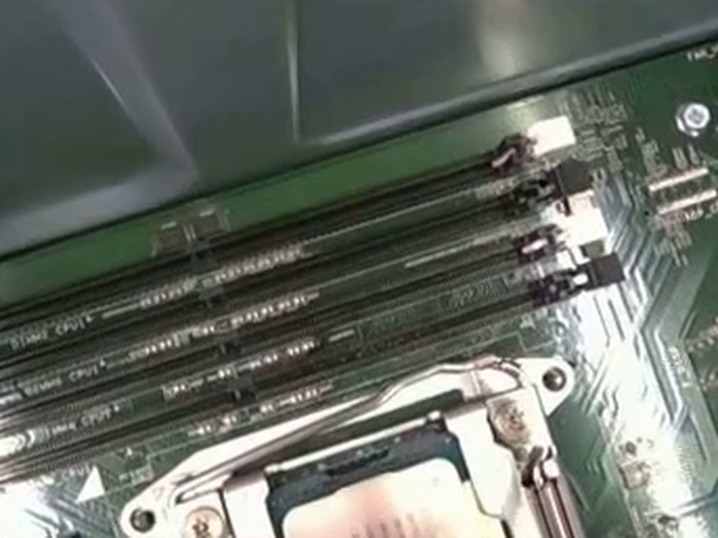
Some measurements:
depth reading for point x=524, y=528 (cm) = 17
the steel-framed socket at pixel x=518, y=472 depth value (cm) = 18
depth at the small flat silver-grey square cpu at pixel x=371, y=534 (cm) = 17
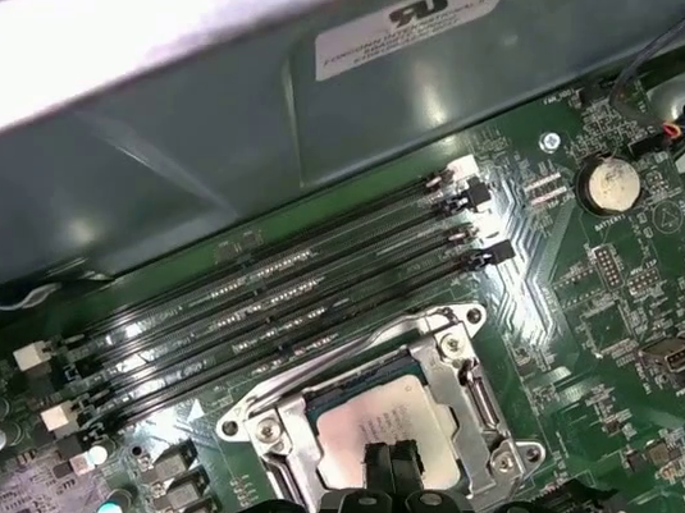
depth reading for the cpu at pixel x=379, y=427 (cm) = 17
point x=421, y=261 depth value (cm) = 18
depth at point x=129, y=330 (cm) = 17
